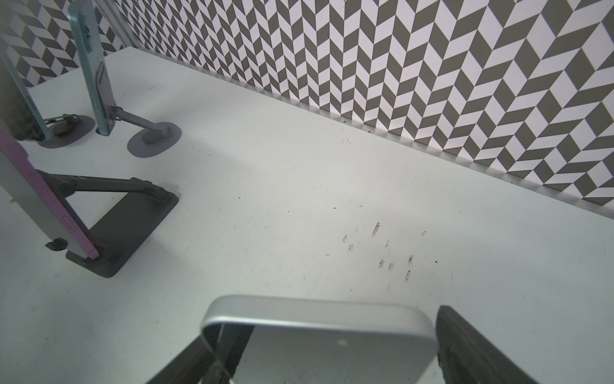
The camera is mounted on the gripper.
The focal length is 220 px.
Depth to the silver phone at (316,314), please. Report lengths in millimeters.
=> 62 mm
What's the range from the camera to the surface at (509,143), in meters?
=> 0.311 m
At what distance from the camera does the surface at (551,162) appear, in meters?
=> 0.298 m
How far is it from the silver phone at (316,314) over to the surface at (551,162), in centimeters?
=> 40.1 cm
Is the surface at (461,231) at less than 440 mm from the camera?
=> yes
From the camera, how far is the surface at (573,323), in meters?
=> 0.210 m
